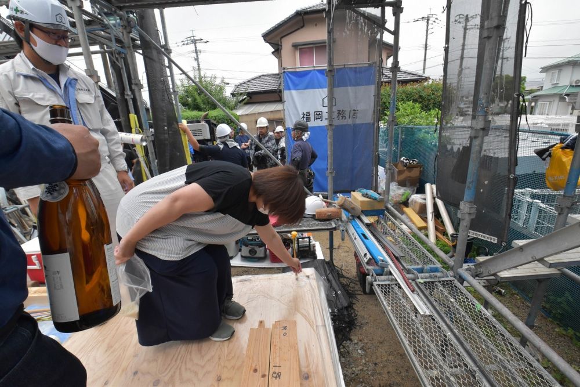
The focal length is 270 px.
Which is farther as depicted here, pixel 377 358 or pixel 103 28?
pixel 103 28

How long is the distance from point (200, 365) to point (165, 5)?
3.43 m

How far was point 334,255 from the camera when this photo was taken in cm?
450

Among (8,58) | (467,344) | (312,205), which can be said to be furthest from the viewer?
(8,58)

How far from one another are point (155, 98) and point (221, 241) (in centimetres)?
337

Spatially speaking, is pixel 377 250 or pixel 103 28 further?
pixel 103 28

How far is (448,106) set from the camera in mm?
3160

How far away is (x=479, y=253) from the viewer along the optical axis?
3.80m

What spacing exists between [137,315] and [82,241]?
0.82 metres

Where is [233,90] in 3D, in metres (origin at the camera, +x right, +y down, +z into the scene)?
(-3.59, -6.53, 17.02)

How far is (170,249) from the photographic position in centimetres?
138

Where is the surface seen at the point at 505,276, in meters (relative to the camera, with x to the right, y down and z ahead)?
(1.69, 0.65, 2.10)

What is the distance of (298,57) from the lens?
13133 millimetres

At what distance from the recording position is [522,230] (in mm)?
3174

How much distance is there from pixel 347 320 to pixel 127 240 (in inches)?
91.3

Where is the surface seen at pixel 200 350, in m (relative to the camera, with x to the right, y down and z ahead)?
(-0.49, 0.86, 1.46)

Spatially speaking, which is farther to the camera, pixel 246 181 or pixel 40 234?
pixel 246 181

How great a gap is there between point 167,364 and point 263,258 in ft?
8.28

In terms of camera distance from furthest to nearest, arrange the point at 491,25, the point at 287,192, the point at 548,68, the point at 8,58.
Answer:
the point at 548,68 > the point at 8,58 > the point at 491,25 > the point at 287,192

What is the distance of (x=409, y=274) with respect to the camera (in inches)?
88.4

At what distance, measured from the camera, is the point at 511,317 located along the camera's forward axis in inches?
67.8

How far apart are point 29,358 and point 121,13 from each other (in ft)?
12.1

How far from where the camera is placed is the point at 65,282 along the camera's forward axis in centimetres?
74
